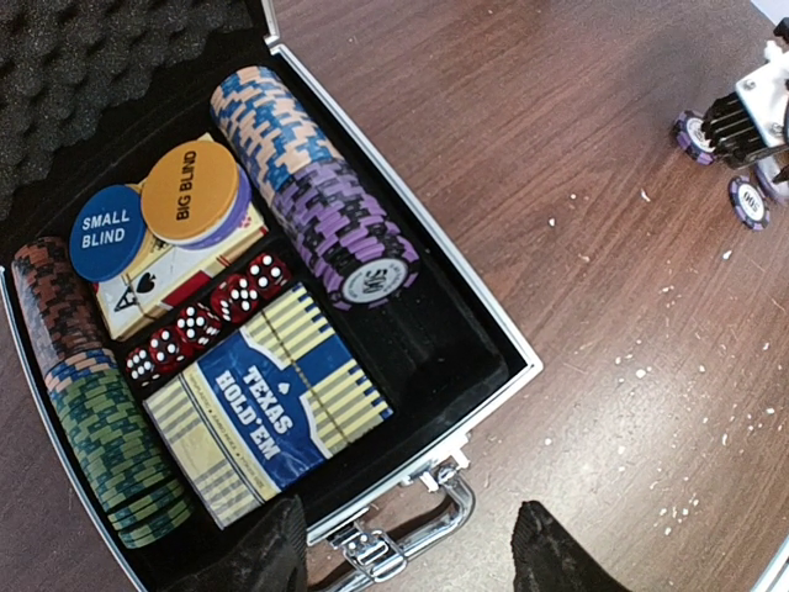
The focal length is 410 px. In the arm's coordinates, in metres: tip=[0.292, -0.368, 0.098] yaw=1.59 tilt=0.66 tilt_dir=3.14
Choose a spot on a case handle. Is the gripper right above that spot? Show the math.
Case handle: at (376, 558)
Spot straight below the gripper: (405, 484)
Error right in the picture ≈ -0.012 m
Error up in the picture ≈ -0.037 m
Picture right, in the arm's axes = (cos(yaw), sin(yaw)) = (cos(1.59), sin(1.59)) = (-0.019, 1.000)
Picture up, in the arm's axes = (-sin(yaw), cos(yaw)) = (-1.000, -0.019)
Move = error right × picture right + error up × picture up = -0.012 × (-0.019, 1.000) + (-0.037) × (-1.000, -0.019) = (0.037, -0.011) m
Goal = tip + move = (0.292, -0.368) + (0.037, -0.011) = (0.329, -0.379) m
Length of the move = √(0.037² + (-0.011)²) = 0.039 m
Lined up (within 0.02 m)? 0.039 ≥ 0.02, so no
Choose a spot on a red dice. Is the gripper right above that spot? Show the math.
Red dice: at (199, 326)
Spot straight below the gripper: (405, 484)
Error right in the picture ≈ -0.091 m
Error up in the picture ≈ 0.060 m
Picture right, in the arm's axes = (cos(yaw), sin(yaw)) = (cos(1.59), sin(1.59)) = (-0.019, 1.000)
Picture up, in the arm's axes = (-sin(yaw), cos(yaw)) = (-1.000, -0.019)
Move = error right × picture right + error up × picture up = -0.091 × (-0.019, 1.000) + 0.060 × (-1.000, -0.019) = (-0.058, -0.092) m
Goal = tip + move = (0.292, -0.368) + (-0.058, -0.092) = (0.234, -0.460) m
Length of the move = √((-0.058)² + (-0.092)²) = 0.109 m
Lined up (within 0.02 m)? 0.109 ≥ 0.02, so no
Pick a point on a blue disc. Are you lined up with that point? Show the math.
Blue disc: at (107, 233)
Spot straight below the gripper: (405, 484)
Error right in the picture ≈ -0.142 m
Error up in the picture ≈ 0.100 m
Picture right, in the arm's axes = (cos(yaw), sin(yaw)) = (cos(1.59), sin(1.59)) = (-0.019, 1.000)
Picture up, in the arm's axes = (-sin(yaw), cos(yaw)) = (-1.000, -0.019)
Move = error right × picture right + error up × picture up = -0.142 × (-0.019, 1.000) + 0.100 × (-1.000, -0.019) = (-0.097, -0.144) m
Goal = tip + move = (0.292, -0.368) + (-0.097, -0.144) = (0.195, -0.512) m
Length of the move = √((-0.097)² + (-0.144)²) = 0.174 m
Lined up (within 0.02 m)? 0.174 ≥ 0.02, so no
